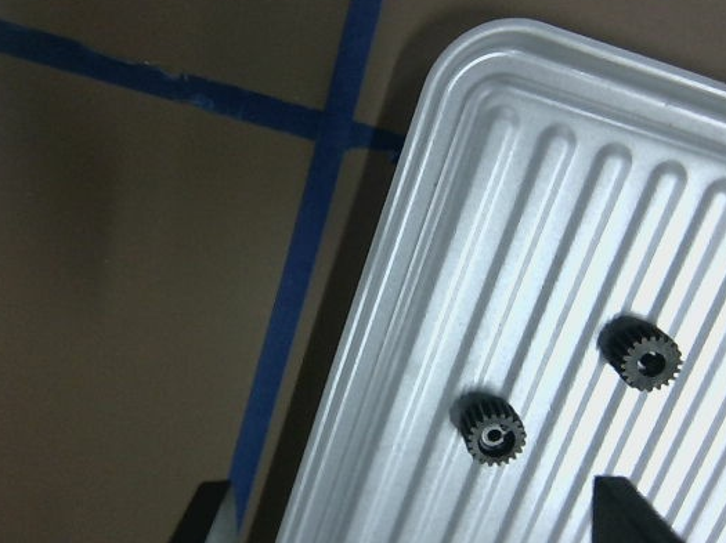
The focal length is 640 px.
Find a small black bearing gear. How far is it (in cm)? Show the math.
Position in the image: (643, 355)
Edge pixels: (618, 373), (660, 331)
Span in the image = sqrt((660 - 618)^2 + (373 - 331)^2) = 59 px
Physical span ≈ 2.0 cm
Depth = focal length * physical span / span in the image = 640 * 2.0 / 59 = 21.7 cm
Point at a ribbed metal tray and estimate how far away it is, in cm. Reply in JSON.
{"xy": [582, 183], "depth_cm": 21.7}
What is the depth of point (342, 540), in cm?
24.9
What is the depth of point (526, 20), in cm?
19.3
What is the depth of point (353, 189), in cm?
21.7
